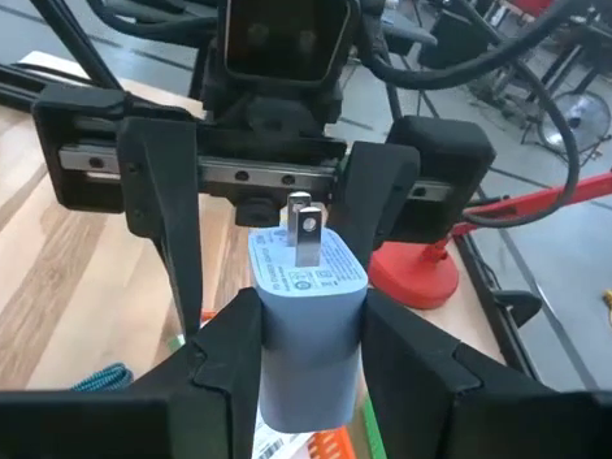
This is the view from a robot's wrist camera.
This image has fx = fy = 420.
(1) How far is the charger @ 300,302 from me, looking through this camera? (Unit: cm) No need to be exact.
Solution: ~10 cm
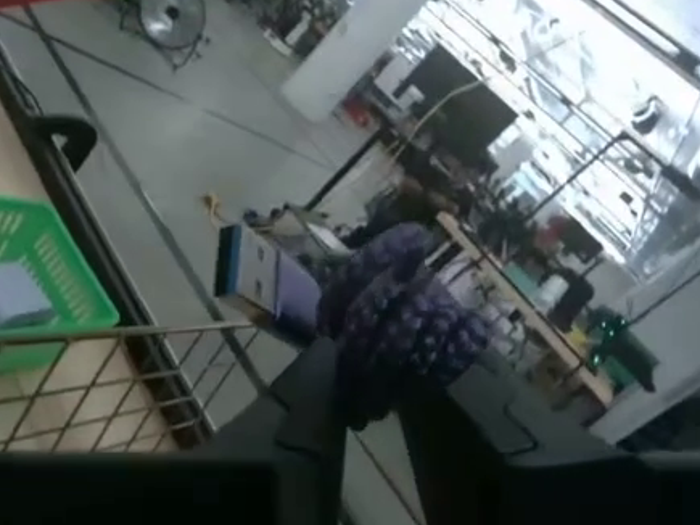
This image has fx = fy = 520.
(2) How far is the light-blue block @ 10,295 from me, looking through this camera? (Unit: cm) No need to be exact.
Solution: ~32 cm
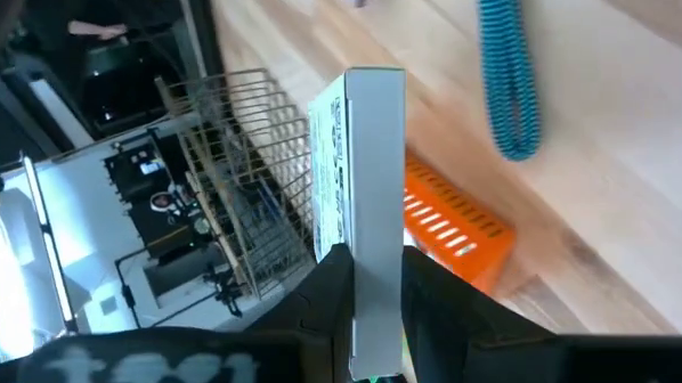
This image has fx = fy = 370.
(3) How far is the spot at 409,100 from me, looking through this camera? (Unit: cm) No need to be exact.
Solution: ~25 cm
